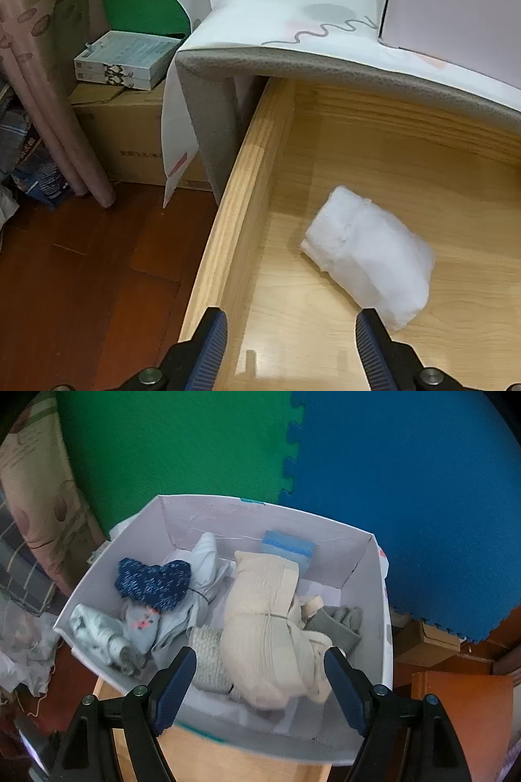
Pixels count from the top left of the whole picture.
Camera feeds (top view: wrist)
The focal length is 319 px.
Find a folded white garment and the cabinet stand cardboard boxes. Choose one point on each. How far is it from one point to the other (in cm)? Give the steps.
Folded white garment: pixel (369, 257), depth: about 19.0 cm
Cabinet stand cardboard boxes: pixel (125, 131), depth: about 48.5 cm
Difference in the image plane: about 38.3 cm
Depth difference = 48.5 - 19.0 = 29.5 cm
Total distance = sqrt(difference in the image plane^2 + depth difference^2) = sqrt(38.3^2 + 29.5^2) = 48.3 cm
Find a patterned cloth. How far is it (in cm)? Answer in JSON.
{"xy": [296, 1], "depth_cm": 15.6}
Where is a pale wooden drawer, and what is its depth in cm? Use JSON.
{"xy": [239, 204], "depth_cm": 16.8}
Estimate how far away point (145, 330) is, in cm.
49.5
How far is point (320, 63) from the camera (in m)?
0.13
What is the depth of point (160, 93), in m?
0.45
